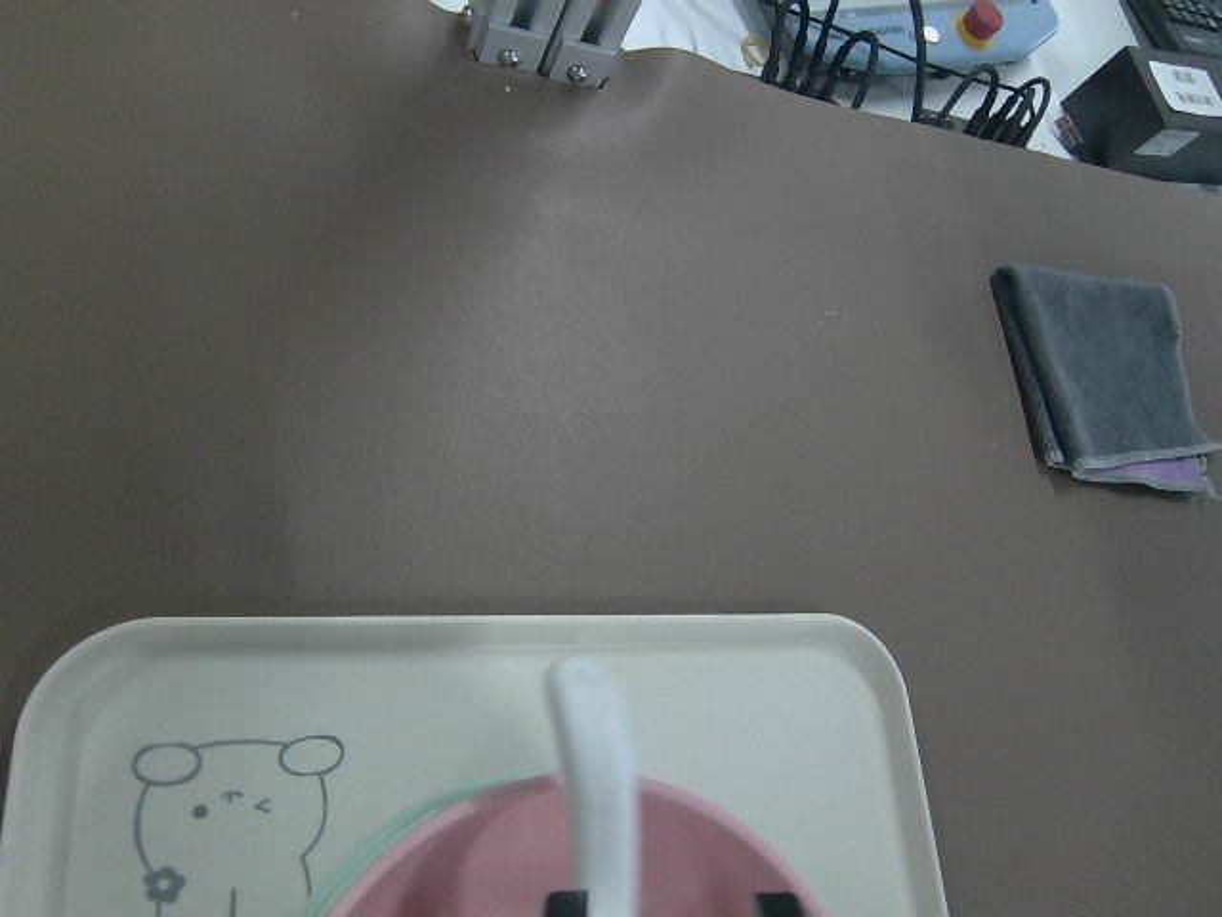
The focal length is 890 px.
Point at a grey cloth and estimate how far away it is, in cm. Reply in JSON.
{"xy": [1093, 342], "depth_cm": 48.8}
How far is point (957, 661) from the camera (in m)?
0.389
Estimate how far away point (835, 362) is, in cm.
42.5
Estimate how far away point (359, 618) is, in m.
0.294
